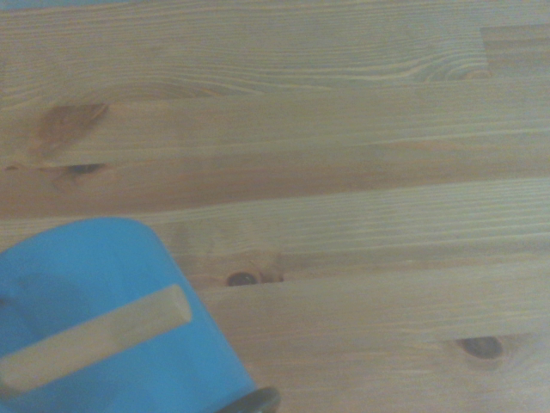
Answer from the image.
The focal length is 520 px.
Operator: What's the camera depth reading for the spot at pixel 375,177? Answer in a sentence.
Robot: The distance between the camera and the spot at pixel 375,177 comes out to 14.2 inches.
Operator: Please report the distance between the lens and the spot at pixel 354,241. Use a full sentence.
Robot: Relative to the camera, the spot at pixel 354,241 sits at a depth of 13.7 inches.
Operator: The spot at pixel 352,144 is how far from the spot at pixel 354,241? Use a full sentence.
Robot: The Euclidean distance from the spot at pixel 354,241 to the spot at pixel 352,144 measures 2.8 inches.
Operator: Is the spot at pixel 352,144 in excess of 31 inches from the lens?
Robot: no
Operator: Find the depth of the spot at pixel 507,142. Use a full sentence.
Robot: The camera sees the spot at pixel 507,142 at a depth of 14.6 inches.
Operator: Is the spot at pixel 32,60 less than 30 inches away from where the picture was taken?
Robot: yes
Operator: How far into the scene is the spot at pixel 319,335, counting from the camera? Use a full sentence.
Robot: The picture puts the spot at pixel 319,335 at a depth of 12.9 inches.
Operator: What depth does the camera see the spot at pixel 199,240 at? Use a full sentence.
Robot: The spot at pixel 199,240 lies at roughly 13.6 inches from the camera.
